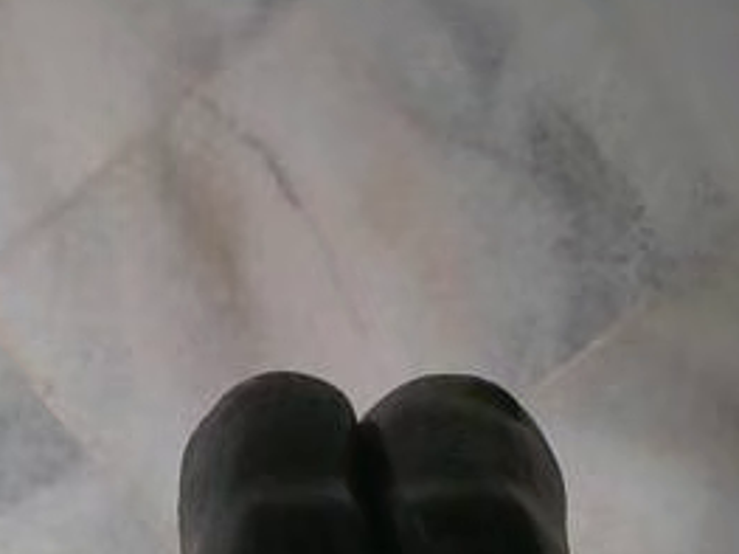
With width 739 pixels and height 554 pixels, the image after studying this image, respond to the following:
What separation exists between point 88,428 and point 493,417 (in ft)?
2.044

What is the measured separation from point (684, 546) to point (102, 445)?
336 millimetres

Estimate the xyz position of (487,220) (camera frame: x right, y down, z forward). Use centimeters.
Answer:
(6.6, -3.1, 68.4)

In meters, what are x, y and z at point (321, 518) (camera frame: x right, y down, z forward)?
(-0.003, 0.015, 0.071)

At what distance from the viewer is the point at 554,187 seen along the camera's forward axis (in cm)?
68.5

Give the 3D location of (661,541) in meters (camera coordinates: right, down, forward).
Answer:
(0.158, 0.145, 0.638)

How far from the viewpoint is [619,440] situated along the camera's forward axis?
65.2 centimetres

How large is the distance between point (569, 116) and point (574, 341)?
13.1 cm

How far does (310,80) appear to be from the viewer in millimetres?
715

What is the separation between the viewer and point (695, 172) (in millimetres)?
680

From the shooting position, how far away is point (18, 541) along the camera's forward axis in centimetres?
67.4

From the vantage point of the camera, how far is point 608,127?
2.263 ft

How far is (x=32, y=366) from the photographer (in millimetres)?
694

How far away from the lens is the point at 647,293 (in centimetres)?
66.7

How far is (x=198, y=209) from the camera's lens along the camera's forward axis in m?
0.704

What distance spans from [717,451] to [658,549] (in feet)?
0.206

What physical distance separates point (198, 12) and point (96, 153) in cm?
10.7

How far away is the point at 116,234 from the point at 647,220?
31.1 centimetres
